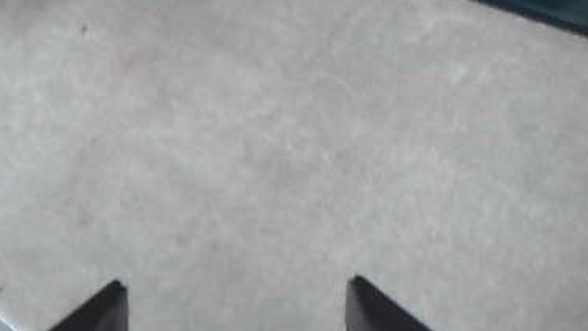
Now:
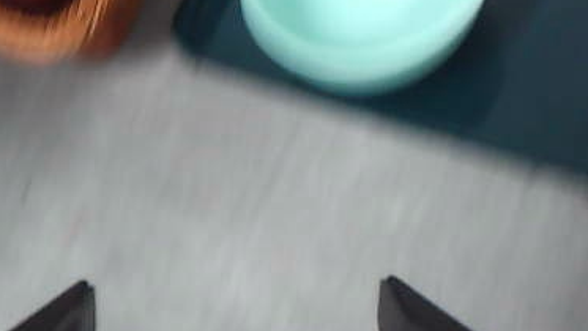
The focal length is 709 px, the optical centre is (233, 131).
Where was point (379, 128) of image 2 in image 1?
out of view
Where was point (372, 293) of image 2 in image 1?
[422, 148]
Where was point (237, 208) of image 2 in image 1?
[293, 59]
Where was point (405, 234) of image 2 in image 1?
[465, 93]
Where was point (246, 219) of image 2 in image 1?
[301, 70]
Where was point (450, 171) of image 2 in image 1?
[520, 36]
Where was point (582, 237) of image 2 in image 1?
out of view
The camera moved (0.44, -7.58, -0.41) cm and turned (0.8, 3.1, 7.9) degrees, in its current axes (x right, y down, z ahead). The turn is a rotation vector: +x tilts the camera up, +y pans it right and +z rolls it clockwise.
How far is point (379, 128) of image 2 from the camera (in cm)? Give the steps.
Same point in image 1: out of view, so can't triangulate
Depth by eye: about 36.6 cm
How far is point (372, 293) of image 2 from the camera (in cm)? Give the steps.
Same point in image 1: (422, 148)
Lens distortion: small
With the camera's turn undone = (422, 148) rotated by (-0.8, -3.1, -7.9) degrees = (383, 134)
Shift in y = 134 - 293 = -159 px
Pixels from centre = 134 - 131 = 3 px
Depth = (focal length * move down - pixels from centre * move ahead) / shift = (709 * (-7.58) - 3 * (-0.41)) / (-159) = (-5374.22 - (-1.23)) / (-159) = -5372.99 / (-159) = 33.8 cm
